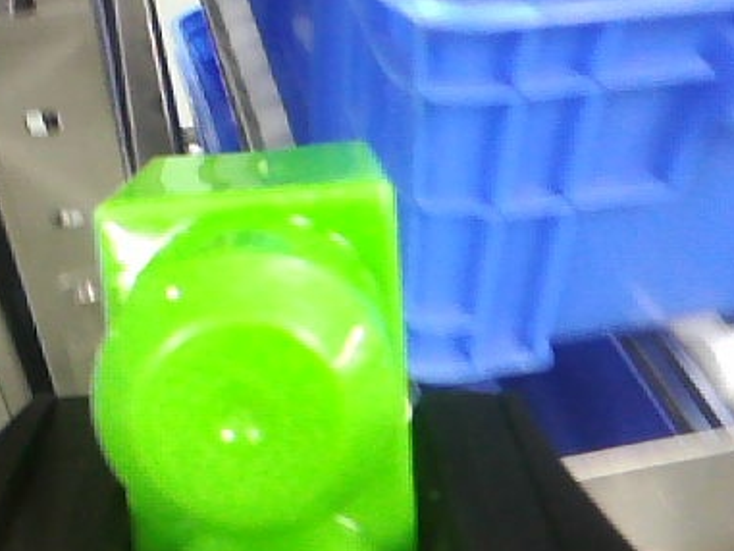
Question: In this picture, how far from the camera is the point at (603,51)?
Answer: Approximately 30.3 centimeters

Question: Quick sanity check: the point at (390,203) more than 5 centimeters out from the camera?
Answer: Yes

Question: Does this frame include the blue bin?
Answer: Yes

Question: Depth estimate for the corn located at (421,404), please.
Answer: I can't see the corn here.

